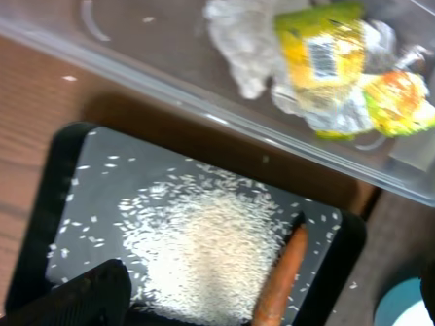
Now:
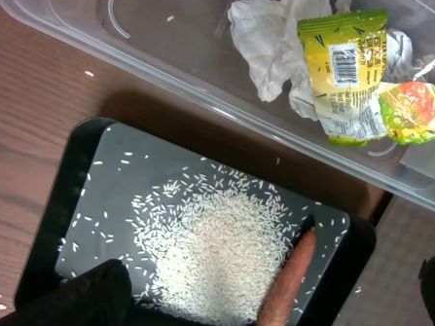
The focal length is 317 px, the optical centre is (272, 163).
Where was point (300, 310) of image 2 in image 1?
[295, 308]
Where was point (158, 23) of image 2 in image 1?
[137, 25]
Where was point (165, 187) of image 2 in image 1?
[152, 189]
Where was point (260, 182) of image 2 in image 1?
[248, 181]
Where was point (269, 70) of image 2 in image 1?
[250, 67]
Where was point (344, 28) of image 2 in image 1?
[321, 21]
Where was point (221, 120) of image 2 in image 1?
[205, 120]
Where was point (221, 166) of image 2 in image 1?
[207, 167]
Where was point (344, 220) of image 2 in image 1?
[335, 216]
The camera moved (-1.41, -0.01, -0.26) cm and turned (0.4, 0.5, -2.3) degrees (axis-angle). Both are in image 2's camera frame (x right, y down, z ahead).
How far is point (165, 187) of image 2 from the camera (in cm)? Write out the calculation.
Match in image 1: (152, 189)
Lens distortion: small
With the camera's turn undone = (152, 189) rotated by (-0.4, -0.5, 2.3) degrees = (148, 186)
Shift in x = 148 - 165 = -17 px
Pixels from centre = 148 - 272 = -124 px
Depth = (focal length × move right - pixels from centre × move ahead) / shift = (317 × (-1.41) - (-124) × (-0.26)) / (-17) = (-446.97 - 32.24) / (-17) = -479.21 / (-17) = 28.2 cm
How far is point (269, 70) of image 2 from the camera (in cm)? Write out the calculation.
Match in image 1: (250, 67)
Lens distortion: small
With the camera's turn undone = (250, 67) rotated by (-0.4, -0.5, 2.3) degrees = (251, 68)
Shift in x = 251 - 269 = -18 px
Pixels from centre = 251 - 272 = -21 px
Depth = (focal length × move right - pixels from centre × move ahead) / shift = (317 × (-1.41) - (-21) × (-0.26)) / (-18) = (-446.97 - 5.46) / (-18) = -452.43 / (-18) = 25.1 cm
